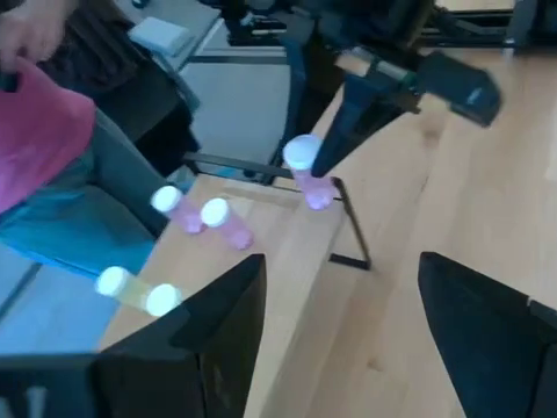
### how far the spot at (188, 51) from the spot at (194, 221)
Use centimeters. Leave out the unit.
247.7

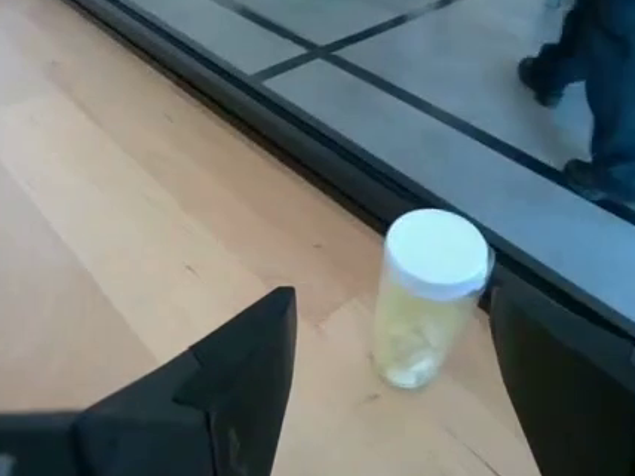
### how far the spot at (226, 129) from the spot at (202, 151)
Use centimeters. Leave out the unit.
2.2

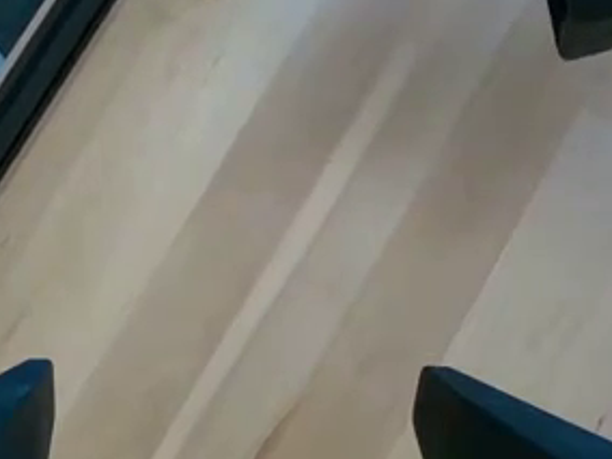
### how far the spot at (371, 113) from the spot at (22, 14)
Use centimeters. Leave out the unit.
54.1

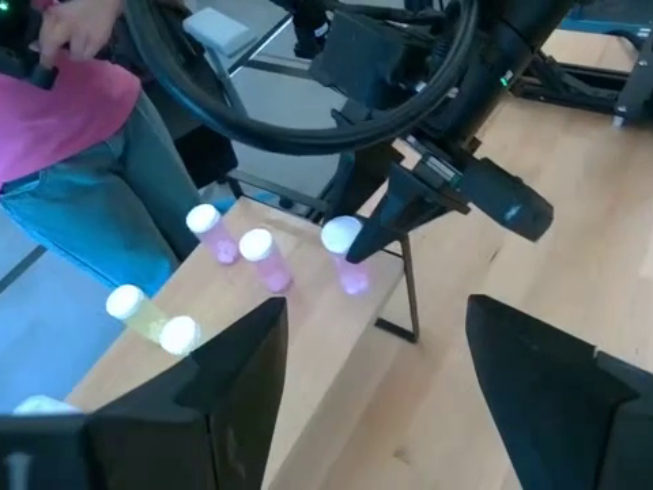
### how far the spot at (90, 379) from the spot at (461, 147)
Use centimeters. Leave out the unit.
35.0

